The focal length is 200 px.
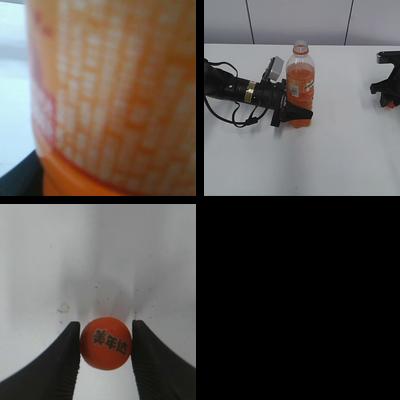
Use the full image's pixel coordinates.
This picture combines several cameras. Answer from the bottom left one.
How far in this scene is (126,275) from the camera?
126 millimetres

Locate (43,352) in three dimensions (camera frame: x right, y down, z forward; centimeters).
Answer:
(-2.3, 2.1, 8.7)

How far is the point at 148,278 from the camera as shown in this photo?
0.411 feet

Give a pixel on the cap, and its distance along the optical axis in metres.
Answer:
[106,343], 0.104 metres

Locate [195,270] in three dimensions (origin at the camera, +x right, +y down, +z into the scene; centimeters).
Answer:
(6.1, -1.9, 12.2)

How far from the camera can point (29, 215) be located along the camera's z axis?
0.120 m

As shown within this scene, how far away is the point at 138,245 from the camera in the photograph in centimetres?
12.0

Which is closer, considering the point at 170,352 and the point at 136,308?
the point at 170,352

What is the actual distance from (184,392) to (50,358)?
0.050 metres

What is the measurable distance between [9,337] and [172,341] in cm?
11.2

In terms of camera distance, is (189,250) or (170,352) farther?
(189,250)

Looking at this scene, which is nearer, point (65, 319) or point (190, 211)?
point (190, 211)

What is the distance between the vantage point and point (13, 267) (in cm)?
12.9

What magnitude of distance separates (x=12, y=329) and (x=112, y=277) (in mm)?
76

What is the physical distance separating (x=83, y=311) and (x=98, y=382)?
0.055 metres

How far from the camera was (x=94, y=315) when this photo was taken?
13.5 centimetres

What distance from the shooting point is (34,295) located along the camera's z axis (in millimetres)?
133

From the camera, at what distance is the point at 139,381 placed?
0.339ft
